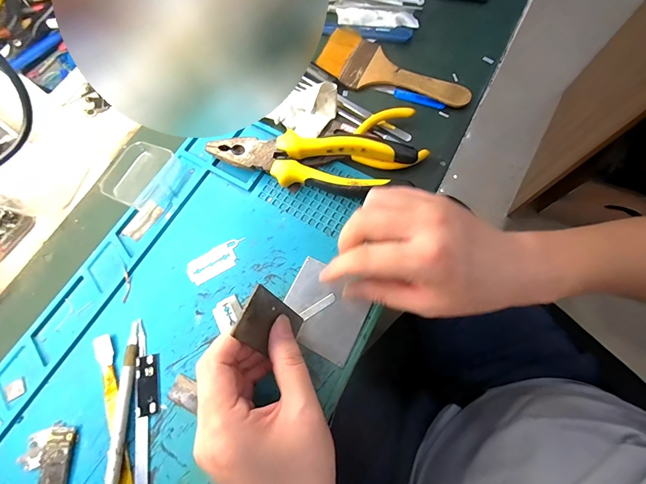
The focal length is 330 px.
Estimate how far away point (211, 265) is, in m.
0.288
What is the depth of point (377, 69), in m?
0.341
